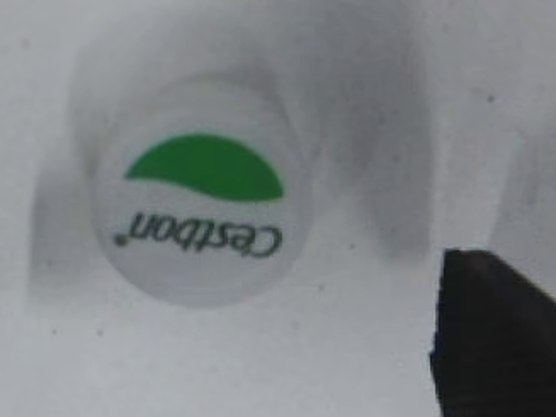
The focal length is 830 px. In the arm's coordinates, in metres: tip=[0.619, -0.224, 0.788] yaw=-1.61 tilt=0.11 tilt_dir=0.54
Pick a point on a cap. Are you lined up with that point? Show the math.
Cap: pixel (199, 215)
Spot straight below the gripper: (211, 296)
Error right in the image ≈ -0.001 m
Error up in the image ≈ 0.018 m
Image right, in the arm's axes = (cos(yaw), sin(yaw)) = (cos(-1.61), sin(-1.61)) = (-0.039, -0.999)
Image up, in the arm's axes = (-sin(yaw), cos(yaw)) = (0.999, -0.039)
Move = error right × image right + error up × image up = -0.001 × (-0.039, -0.999) + 0.018 × (0.999, -0.039) = (0.018, 0.000) m
New position = tip + move = (0.619, -0.224) + (0.018, 0.000) = (0.637, -0.224) m
Distance to move = √(0.018² + 0.000²) = 0.018 m
Lined up (within 0.02 m)? 0.018 < 0.02, so yes
